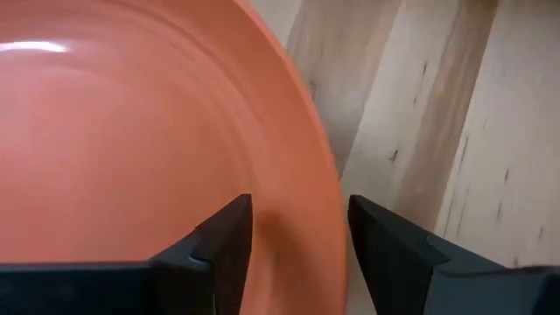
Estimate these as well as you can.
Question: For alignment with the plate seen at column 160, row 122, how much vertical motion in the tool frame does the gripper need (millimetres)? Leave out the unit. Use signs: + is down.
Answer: -27

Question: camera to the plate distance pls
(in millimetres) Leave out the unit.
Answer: 127

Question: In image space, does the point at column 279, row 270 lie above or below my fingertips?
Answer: below

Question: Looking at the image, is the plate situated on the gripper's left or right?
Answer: left

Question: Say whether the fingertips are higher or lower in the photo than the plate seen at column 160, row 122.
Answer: lower

